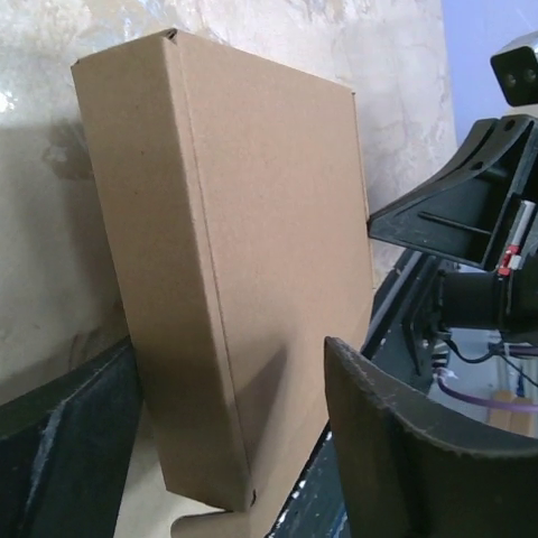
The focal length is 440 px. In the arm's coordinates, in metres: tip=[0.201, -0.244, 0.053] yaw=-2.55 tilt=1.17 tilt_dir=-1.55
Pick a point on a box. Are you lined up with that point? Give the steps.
Box: pixel (224, 151)
Where the gripper would land if it went straight down: (234, 344)
Gap right in the picture: about -0.023 m
Gap up in the picture: about 0.057 m
Picture right, in the arm's axes = (cos(yaw), sin(yaw)) = (cos(-2.55), sin(-2.55)) = (-0.830, -0.558)
Picture up, in the arm's axes = (-sin(yaw), cos(yaw)) = (0.558, -0.830)
Move = gap right * picture right + gap up * picture up = -0.023 * (-0.830, -0.558) + 0.057 * (0.558, -0.830) = (0.051, -0.034) m
Target = tip + move = (0.201, -0.244) + (0.051, -0.034) = (0.252, -0.278) m
Distance to move = sqrt(0.051^2 + (-0.034)^2) = 0.061 m
Lined up (within 0.02 m)? 0.061 >= 0.02, so no
